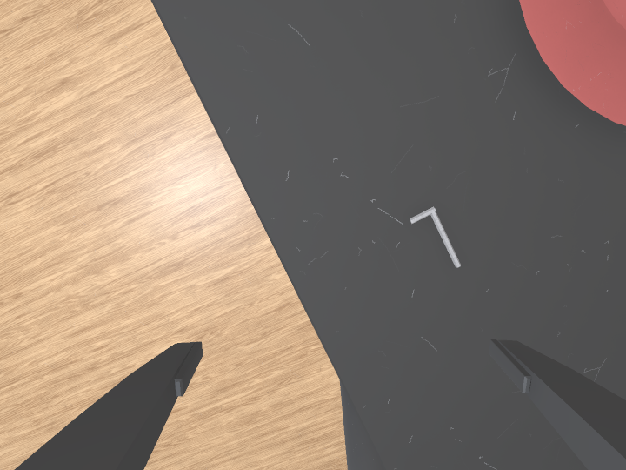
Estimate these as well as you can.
Along the gripper's own axes, the hex key is offset from the fingertips by 8 cm to the right, 0 cm up and 14 cm forward.
The camera depth at the spot at pixel x=454, y=72 is 23 cm.
For the fingertips to be even with the spot at pixel x=336, y=332, the arm must advance 15 cm.
I need to move sideways to line up with the spot at pixel x=454, y=72, and the move is 8 cm to the right.
